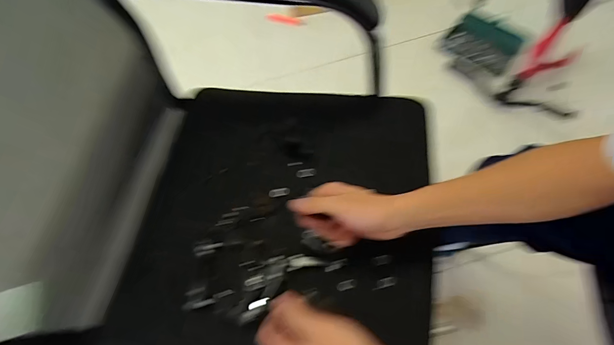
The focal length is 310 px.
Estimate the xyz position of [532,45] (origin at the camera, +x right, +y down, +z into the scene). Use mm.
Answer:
(792, -445, 1093)

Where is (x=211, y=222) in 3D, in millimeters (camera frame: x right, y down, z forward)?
(-181, 95, 590)

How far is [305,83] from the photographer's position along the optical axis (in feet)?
3.703

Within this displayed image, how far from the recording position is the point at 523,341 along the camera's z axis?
68.6 centimetres

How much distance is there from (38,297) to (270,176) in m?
0.396

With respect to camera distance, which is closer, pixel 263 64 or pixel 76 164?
pixel 76 164

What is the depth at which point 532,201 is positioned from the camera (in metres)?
0.327

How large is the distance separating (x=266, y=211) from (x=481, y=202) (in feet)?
0.921

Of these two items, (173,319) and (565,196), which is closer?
(565,196)

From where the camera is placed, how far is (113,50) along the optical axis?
461 mm

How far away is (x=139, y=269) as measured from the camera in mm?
542

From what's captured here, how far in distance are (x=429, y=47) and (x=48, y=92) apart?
1.078 meters

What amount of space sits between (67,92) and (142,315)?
381 millimetres

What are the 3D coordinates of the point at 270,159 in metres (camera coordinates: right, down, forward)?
(-0.058, -0.020, 0.487)

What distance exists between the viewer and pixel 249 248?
0.437 m

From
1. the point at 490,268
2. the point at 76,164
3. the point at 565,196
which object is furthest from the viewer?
the point at 490,268

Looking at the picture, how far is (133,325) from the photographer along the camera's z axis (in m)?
0.506

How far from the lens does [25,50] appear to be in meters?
0.448

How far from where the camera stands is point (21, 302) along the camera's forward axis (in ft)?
1.514

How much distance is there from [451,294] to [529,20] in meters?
1.021

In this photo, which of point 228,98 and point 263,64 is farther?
point 263,64

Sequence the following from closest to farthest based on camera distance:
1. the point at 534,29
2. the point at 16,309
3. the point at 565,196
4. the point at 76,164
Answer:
1. the point at 565,196
2. the point at 16,309
3. the point at 76,164
4. the point at 534,29

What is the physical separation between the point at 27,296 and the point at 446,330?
0.785 m
